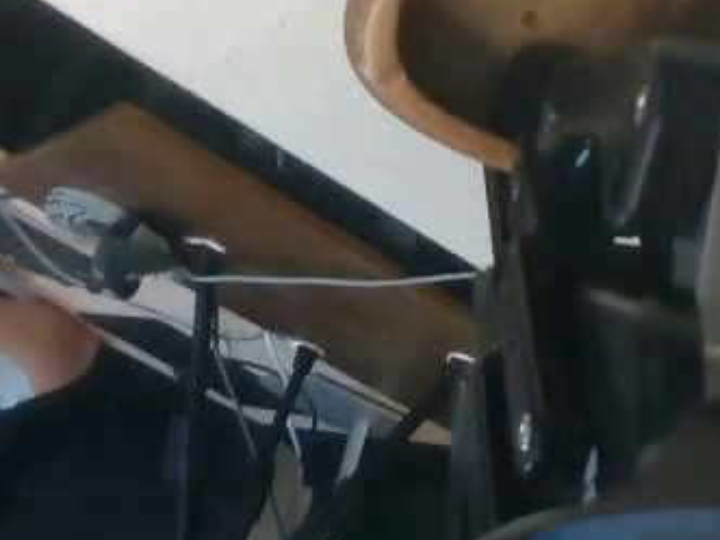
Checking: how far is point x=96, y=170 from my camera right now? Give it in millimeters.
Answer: It's 1123 millimeters away.
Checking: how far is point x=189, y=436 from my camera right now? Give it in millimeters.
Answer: It's 1157 millimeters away.
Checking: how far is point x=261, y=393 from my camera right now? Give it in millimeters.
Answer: It's 1787 millimeters away.
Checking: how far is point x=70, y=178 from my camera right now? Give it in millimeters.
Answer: It's 1182 millimeters away.
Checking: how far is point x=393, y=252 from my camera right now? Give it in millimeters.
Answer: It's 1061 millimeters away.
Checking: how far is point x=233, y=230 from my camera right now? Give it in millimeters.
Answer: It's 1120 millimeters away.
